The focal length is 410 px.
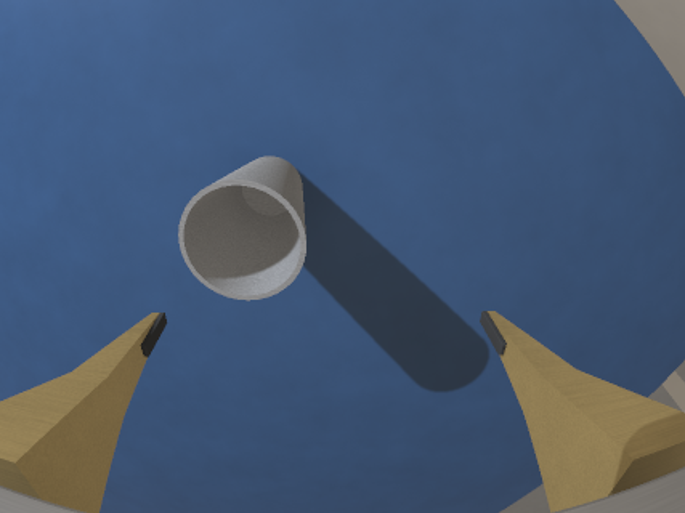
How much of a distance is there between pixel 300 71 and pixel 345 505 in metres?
0.529

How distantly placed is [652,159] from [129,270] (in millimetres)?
485

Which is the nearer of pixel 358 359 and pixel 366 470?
pixel 358 359

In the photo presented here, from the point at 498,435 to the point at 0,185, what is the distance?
0.603 metres

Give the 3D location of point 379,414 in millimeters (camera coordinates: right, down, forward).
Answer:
(40, 167, 412)

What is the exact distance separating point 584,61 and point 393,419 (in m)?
0.386

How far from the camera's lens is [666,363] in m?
0.403

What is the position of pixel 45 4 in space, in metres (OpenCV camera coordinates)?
(-0.242, -0.206, 0.229)

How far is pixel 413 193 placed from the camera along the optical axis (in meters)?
0.309

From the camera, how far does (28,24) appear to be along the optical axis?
0.770 ft

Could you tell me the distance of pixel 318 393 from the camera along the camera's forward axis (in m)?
0.398

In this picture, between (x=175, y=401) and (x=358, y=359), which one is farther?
(x=175, y=401)

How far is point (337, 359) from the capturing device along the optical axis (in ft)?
1.241

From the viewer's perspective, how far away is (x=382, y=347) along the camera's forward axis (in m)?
0.372

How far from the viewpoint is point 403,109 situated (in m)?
0.281

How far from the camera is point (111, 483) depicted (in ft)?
1.640

